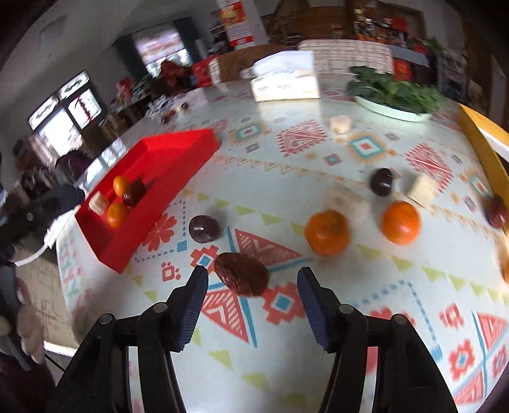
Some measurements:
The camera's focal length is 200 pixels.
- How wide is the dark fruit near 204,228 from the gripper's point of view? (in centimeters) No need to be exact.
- Roughly 3cm.
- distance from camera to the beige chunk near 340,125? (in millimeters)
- 223mm from the camera.
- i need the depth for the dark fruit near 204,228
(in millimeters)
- I'd say 167mm.
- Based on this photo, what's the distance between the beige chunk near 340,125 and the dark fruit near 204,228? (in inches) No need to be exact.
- I'd say 9in.
